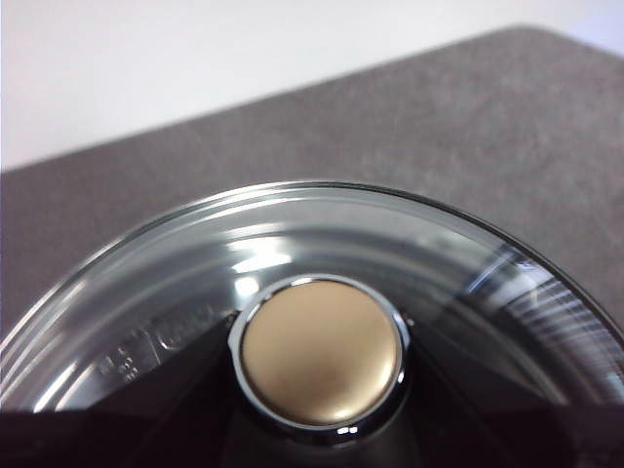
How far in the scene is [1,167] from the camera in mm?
484

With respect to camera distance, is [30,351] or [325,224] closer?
[30,351]

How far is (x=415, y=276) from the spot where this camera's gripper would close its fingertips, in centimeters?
6.1

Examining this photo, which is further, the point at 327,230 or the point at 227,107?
the point at 227,107

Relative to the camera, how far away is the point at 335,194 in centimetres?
19.6

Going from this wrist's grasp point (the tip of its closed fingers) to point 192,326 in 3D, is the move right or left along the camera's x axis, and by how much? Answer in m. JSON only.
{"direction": "left", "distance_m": 0.049}

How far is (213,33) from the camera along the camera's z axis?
529 mm

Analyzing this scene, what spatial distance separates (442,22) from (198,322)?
71.6cm

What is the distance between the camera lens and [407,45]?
712 mm

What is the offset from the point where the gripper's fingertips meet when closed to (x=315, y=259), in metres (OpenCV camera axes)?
(-0.002, -0.016, 0.052)

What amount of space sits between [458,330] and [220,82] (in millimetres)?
499

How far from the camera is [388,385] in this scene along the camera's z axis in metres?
0.093

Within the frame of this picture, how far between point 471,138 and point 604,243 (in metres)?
0.197

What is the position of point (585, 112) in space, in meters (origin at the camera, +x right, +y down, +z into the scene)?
(0.356, -0.163, 0.595)

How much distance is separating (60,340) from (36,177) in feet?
1.303

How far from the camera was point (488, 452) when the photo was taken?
8.0 cm

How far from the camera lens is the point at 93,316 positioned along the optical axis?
0.165 metres

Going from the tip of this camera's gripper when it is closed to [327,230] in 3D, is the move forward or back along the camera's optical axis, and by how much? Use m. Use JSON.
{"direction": "forward", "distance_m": 0.057}

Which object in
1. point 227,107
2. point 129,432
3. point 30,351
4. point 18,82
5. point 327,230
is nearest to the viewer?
point 129,432

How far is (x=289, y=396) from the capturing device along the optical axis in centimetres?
9.1

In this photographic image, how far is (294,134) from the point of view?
0.550 metres

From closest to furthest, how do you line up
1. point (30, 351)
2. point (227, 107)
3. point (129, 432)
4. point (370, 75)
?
1. point (129, 432)
2. point (30, 351)
3. point (227, 107)
4. point (370, 75)

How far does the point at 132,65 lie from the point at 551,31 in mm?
729

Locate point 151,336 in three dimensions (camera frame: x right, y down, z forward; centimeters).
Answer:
(-6.3, 3.9, 16.8)

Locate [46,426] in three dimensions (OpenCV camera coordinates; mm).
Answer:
(-34, 24, 55)

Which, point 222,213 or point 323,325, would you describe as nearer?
point 323,325

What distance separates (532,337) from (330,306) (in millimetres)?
95
